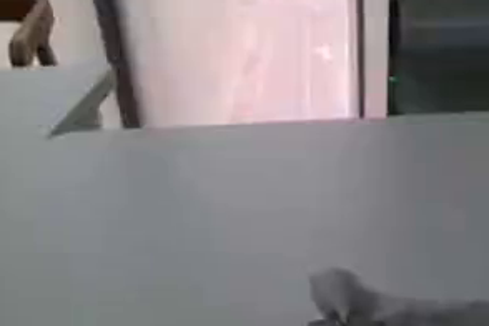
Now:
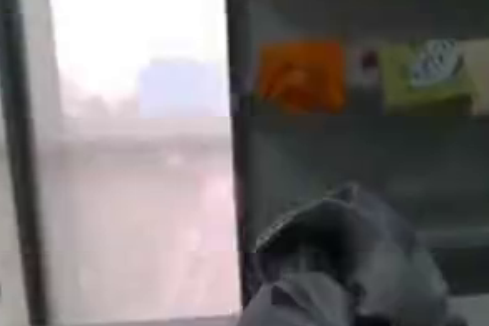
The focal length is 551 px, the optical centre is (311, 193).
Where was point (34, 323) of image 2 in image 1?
[126, 116]
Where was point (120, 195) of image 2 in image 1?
out of view
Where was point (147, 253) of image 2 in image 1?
[241, 41]
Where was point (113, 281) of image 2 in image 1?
[206, 73]
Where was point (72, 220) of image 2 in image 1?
[155, 1]
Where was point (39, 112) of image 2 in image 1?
out of view
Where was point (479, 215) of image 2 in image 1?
out of view
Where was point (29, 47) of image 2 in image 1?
out of view
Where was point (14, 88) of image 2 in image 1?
out of view
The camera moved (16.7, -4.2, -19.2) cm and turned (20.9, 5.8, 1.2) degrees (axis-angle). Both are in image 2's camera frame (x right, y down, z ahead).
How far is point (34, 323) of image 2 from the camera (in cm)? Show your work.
Same point in image 1: (126, 116)
Lens distortion: small
With the camera's turn undone = (126, 116) rotated by (-20.9, -5.8, -1.2) degrees = (58, 326)
Shift in x = 58 − 34 = 24 px
Pixels from centre = 58 − 311 = -253 px
Depth = (focal length × move right − pixels from centre × move ahead) / shift = (551 × 16.7 − (-253) × (-19.2)) / 24 = (9201.7 − 4857.6) / 24 = 4344.1 / 24 = 181.0 cm
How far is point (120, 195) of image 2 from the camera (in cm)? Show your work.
Same point in image 1: out of view, so can't triangulate
Depth by eye ≈ 172.8 cm
